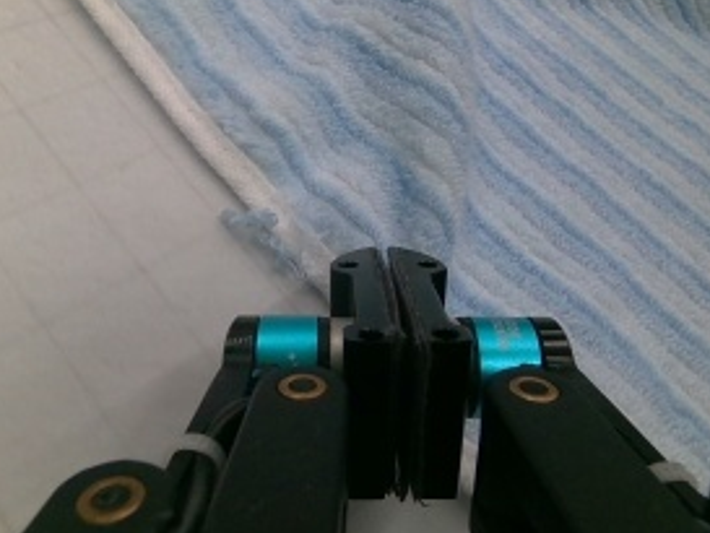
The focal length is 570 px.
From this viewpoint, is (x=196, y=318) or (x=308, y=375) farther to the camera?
(x=196, y=318)

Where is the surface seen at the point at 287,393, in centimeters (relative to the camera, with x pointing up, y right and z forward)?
(-1.6, -0.8, 6.8)

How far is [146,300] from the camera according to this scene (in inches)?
4.16

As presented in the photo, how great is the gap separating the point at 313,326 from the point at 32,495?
2.02 inches

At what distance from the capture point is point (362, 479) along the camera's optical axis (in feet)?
0.26

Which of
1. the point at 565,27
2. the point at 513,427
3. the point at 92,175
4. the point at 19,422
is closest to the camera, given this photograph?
the point at 513,427

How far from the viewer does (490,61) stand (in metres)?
0.18

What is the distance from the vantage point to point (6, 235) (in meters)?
0.10

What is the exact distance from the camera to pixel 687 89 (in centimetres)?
20.3

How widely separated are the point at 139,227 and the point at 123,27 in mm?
61

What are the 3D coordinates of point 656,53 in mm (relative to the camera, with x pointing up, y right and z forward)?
(77, 109, 209)

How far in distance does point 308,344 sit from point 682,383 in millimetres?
88

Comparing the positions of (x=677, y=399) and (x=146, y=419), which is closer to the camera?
(x=146, y=419)

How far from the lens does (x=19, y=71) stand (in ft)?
0.41

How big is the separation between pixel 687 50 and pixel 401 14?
12.1 cm

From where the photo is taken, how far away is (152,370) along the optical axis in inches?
3.92

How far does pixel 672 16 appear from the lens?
0.22 metres

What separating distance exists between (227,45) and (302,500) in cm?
12.6

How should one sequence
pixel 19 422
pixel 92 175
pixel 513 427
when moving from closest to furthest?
pixel 513 427 < pixel 19 422 < pixel 92 175

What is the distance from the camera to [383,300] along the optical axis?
8.6 centimetres

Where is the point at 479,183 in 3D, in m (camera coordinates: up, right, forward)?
(0.021, 0.031, 0.143)

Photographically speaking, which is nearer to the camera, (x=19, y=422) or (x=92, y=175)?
(x=19, y=422)

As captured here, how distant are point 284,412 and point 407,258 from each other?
42 mm
